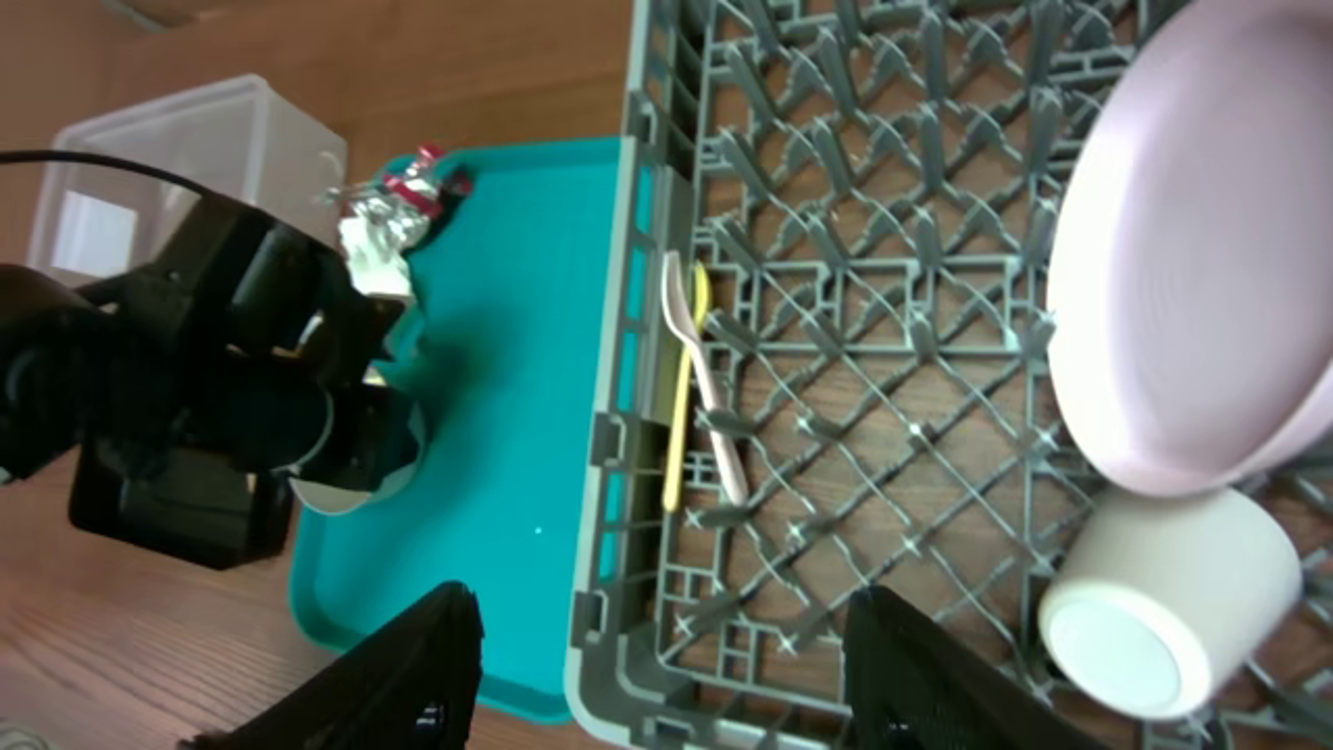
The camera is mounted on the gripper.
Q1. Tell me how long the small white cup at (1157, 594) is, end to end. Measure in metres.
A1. 0.103 metres.

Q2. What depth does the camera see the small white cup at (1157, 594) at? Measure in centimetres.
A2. 24.1 centimetres.

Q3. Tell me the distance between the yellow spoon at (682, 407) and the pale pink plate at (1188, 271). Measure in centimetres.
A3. 26.1 centimetres.

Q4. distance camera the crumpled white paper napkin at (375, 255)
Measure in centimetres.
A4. 55.1 centimetres.

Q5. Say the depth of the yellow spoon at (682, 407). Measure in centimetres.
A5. 42.2 centimetres.

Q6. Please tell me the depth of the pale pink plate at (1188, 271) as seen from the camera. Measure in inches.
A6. 11.5 inches.

